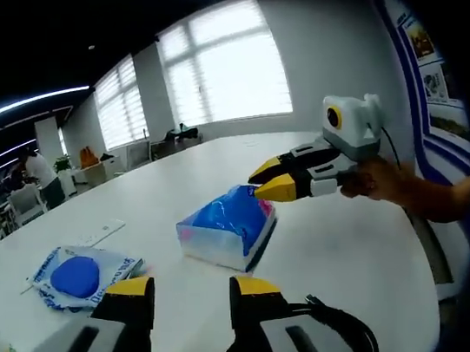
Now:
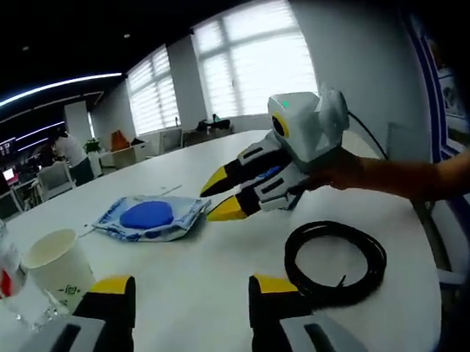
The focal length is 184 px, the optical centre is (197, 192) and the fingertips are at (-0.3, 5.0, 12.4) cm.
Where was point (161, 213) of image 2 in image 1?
[88, 273]
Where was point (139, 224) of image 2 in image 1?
[67, 288]
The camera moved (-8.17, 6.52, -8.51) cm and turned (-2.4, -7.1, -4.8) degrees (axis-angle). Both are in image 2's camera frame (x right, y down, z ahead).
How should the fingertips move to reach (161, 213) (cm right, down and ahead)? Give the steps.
In image 1: (88, 273)
Lens distortion: too large to triangulate
Depth ~ 32.5 cm
Right of the camera = (x - centre x) * depth / focal length = (161 - 197) * 32.5 / 184 = -6.4 cm
Down from the camera = (y - centre y) * depth / focal length = (213 - 192) * 32.5 / 184 = 3.7 cm
Offset = (right, down, depth) - fingertips = (-6.4, 3.7, 32.5) - (-0.3, 5.0, 12.4) = (-6.1, -1.3, 20.1) cm
Between the fingers? no
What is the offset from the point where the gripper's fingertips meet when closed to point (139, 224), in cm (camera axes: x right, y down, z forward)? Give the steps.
In image 1: (67, 288)
Lens distortion: too large to triangulate
Depth ~ 30.8 cm
Right of the camera ~ -10.1 cm
Down from the camera ~ 5.6 cm
Offset = (right, down, depth) - fingertips = (-10.1, 5.6, 30.8) - (-0.3, 5.0, 12.4) = (-9.8, 0.6, 18.4) cm
Between the fingers? no
